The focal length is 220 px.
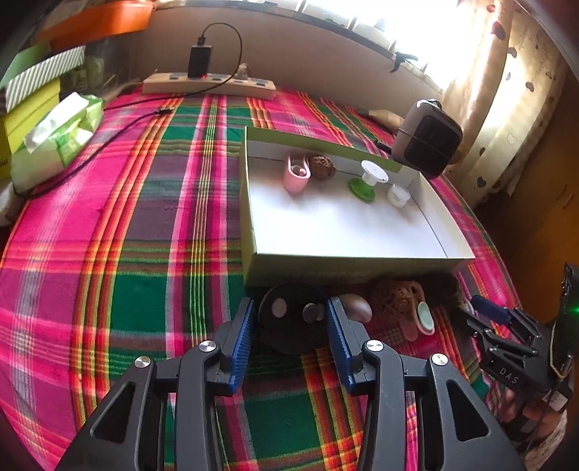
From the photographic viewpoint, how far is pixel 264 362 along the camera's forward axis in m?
0.111

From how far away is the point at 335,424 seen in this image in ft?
0.318

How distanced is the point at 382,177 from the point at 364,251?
0.087 m

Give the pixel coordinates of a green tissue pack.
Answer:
(54, 141)

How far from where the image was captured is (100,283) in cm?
10.2

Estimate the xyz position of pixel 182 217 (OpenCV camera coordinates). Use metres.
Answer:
(-0.078, -0.021, 0.150)

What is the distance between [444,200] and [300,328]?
38.8 centimetres

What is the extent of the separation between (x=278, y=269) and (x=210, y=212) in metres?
0.076

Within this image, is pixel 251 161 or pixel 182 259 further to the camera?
pixel 251 161

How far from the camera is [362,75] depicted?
457mm

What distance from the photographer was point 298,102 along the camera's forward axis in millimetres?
394

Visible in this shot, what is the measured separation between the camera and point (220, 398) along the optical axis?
9.2cm

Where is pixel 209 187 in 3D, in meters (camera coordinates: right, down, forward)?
(-0.066, -0.049, 0.174)

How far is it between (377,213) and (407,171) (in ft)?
0.326

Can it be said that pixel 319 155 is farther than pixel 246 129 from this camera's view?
Yes

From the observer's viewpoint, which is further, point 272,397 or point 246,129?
point 246,129

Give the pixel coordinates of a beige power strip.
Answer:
(208,85)

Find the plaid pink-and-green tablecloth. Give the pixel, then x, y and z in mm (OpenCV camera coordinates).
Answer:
(152, 225), at (-98, -15, 138)

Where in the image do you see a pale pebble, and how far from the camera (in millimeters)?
(356, 308), 122 millimeters

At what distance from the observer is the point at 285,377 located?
10.9 centimetres

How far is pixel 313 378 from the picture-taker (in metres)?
0.113
